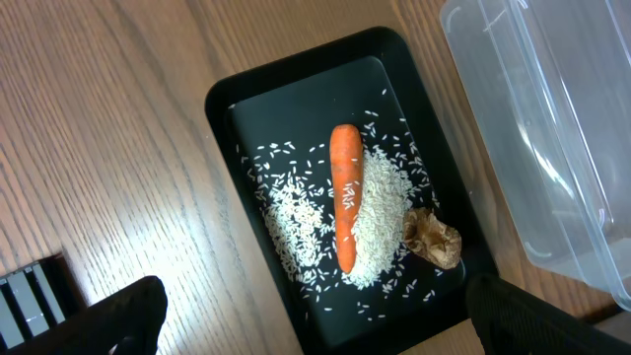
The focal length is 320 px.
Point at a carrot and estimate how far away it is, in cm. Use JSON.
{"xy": [347, 157], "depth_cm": 29.0}
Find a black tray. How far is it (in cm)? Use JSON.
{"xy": [279, 104], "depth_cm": 30.9}
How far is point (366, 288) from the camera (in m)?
0.31
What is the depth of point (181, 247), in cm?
29.3
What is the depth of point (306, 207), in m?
0.31
